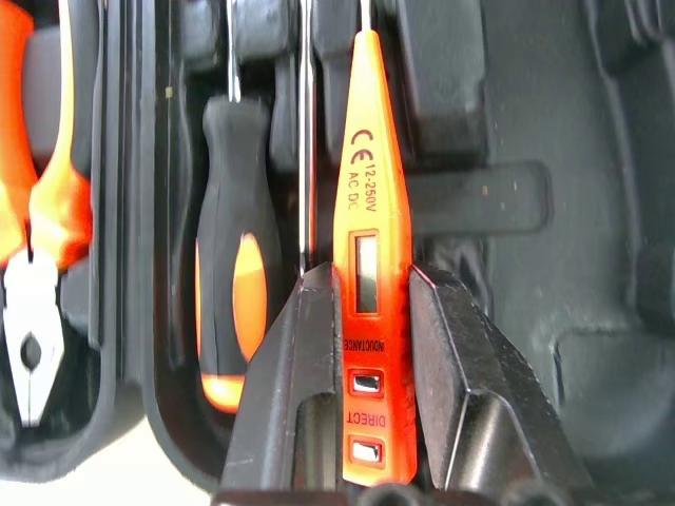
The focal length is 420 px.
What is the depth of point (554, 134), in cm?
10.7
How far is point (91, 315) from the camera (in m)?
0.112
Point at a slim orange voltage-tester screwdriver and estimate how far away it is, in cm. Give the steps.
Pixel: (364, 211)
Edges: (333, 252), (411, 251)
Apparent size = sqrt((411 - 333)**2 + (252 - 251)**2) = 78 px
Actual size ~ 1.8 cm
Depth = focal length * actual size / apparent size = 420 * 1.8 / 78 = 9.7 cm
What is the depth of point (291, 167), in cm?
11.3
